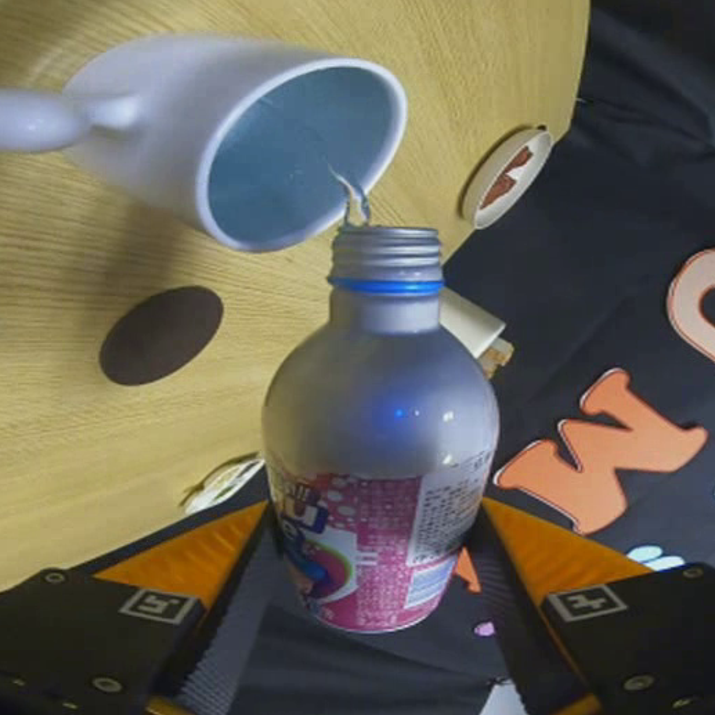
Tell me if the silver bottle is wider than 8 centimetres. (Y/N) N.
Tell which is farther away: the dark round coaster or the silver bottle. The dark round coaster.
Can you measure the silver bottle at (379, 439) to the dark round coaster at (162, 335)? Around 23.5 centimetres.
